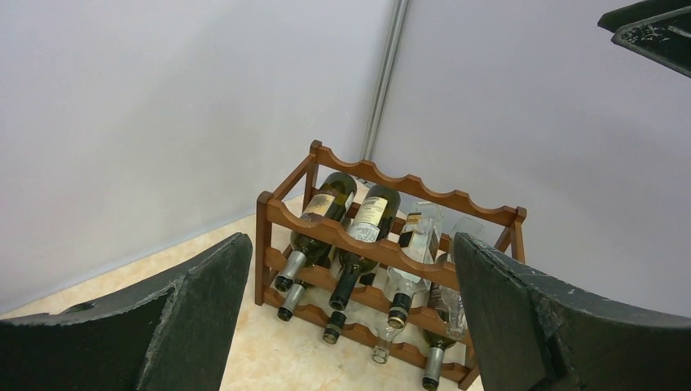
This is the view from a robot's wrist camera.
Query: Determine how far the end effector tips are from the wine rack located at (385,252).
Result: Around 15.3 in, I'd say.
